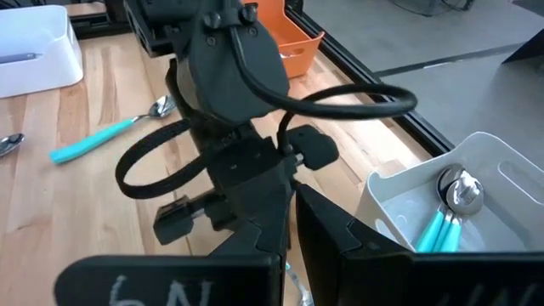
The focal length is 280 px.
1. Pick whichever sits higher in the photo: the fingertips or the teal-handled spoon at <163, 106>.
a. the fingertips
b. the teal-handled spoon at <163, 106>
b.
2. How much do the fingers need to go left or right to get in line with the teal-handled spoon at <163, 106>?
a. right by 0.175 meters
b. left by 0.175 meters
b.
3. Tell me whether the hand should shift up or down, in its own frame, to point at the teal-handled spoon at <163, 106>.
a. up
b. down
b.
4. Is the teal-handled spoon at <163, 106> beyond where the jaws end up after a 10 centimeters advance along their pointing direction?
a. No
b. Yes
b.
